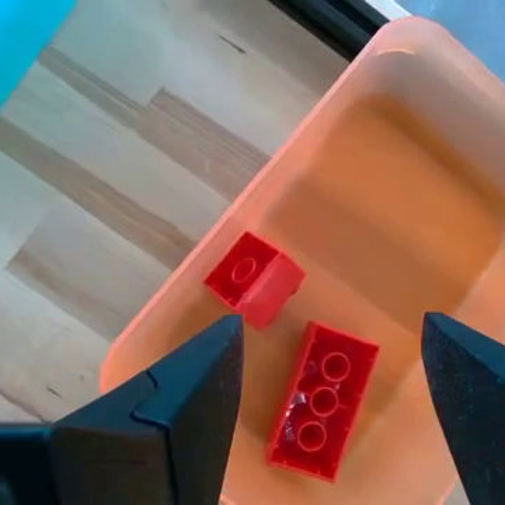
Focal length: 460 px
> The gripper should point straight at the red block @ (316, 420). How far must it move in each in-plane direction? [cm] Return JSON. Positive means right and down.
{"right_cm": -0.1, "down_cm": 8.6}
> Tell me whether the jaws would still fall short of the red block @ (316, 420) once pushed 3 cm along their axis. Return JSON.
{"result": true}
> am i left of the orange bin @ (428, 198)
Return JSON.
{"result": true}
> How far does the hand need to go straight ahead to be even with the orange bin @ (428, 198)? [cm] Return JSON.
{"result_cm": 14.0}
